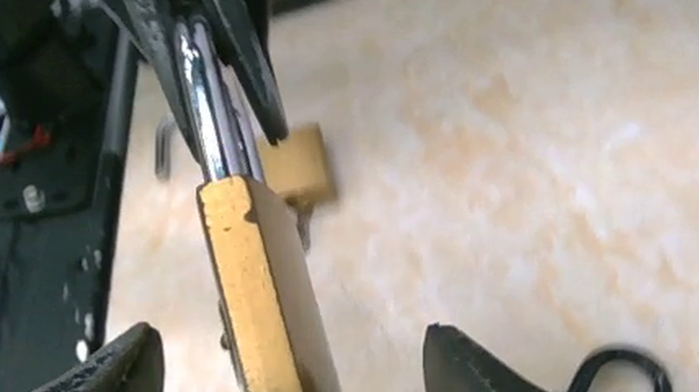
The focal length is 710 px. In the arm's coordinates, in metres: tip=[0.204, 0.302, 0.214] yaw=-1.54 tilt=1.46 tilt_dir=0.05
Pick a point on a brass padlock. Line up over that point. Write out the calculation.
Brass padlock: at (276, 335)
Spot straight below the gripper: (298, 339)
Gap right in the picture ≈ 0.003 m
Gap up in the picture ≈ -0.013 m
Picture right, in the arm's axes = (cos(yaw), sin(yaw)) = (cos(-1.54), sin(-1.54)) = (0.031, -1.000)
Picture up, in the arm's axes = (-sin(yaw), cos(yaw)) = (1.000, 0.031)
Move = gap right × picture right + gap up × picture up = 0.003 × (0.031, -1.000) + (-0.013) × (1.000, 0.031) = (-0.013, -0.003) m
New position = tip + move = (0.204, 0.302) + (-0.013, -0.003) = (0.191, 0.299) m
Length of the move = √((-0.013)² + (-0.003)²) = 0.013 m
Lined up already (within 0.02 m)? 0.013 < 0.02, so yes
